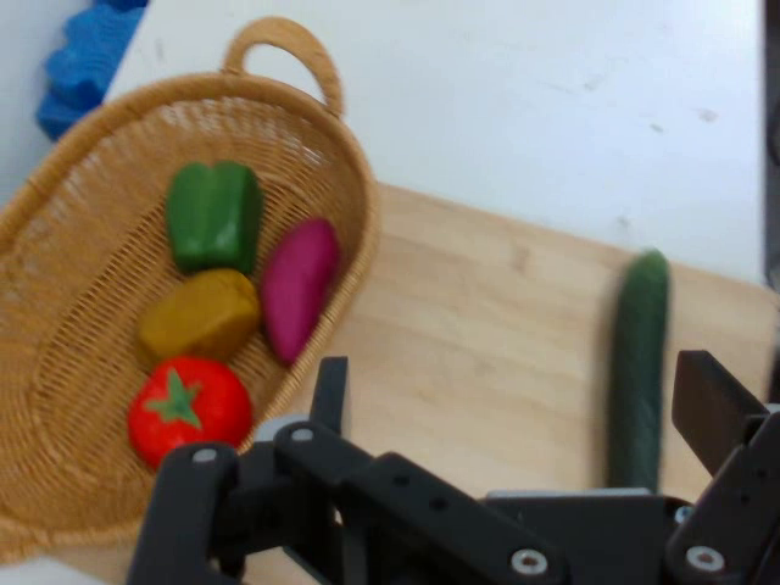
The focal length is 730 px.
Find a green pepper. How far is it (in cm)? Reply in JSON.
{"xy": [215, 201], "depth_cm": 54.0}
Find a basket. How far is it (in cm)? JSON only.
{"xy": [85, 256], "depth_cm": 59.5}
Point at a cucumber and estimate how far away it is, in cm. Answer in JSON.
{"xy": [635, 401], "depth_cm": 49.2}
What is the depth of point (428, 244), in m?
0.596
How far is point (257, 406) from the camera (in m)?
0.526
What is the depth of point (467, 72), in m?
0.691
